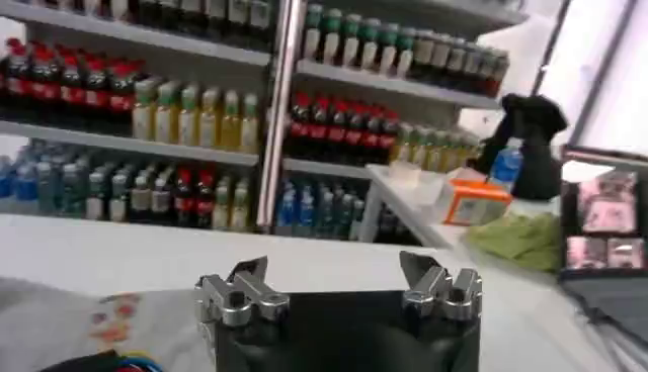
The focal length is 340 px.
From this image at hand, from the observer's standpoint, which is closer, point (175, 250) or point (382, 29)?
point (175, 250)

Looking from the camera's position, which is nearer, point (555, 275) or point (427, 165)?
point (555, 275)

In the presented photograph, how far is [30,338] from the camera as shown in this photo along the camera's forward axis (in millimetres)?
295

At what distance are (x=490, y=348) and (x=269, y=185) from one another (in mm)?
889

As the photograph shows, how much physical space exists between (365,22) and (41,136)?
3.786 ft

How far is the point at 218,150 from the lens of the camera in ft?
3.979

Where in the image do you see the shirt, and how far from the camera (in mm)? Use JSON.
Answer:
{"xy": [70, 324], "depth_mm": 315}

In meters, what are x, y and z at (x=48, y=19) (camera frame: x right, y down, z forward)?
(-0.844, -0.520, 1.002)

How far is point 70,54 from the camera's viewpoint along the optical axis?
1158mm

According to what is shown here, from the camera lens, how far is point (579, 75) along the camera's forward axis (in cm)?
218.3

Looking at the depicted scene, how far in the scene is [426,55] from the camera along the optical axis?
1281 millimetres

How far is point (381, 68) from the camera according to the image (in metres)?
1.270

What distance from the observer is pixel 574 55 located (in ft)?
6.968

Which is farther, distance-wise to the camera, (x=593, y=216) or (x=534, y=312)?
(x=593, y=216)

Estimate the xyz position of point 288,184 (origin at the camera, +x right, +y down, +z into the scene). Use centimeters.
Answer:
(-17.4, -3.3, 145.8)

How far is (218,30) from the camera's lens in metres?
1.141

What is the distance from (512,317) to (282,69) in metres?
0.889

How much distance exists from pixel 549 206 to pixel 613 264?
0.524 metres
